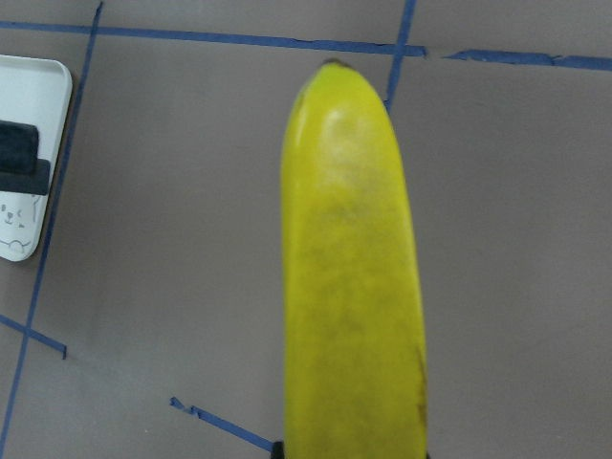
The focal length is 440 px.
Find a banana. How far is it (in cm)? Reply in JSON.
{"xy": [356, 378], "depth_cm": 12.2}
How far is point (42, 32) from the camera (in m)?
0.604
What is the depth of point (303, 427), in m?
0.124
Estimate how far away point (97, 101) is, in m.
0.556
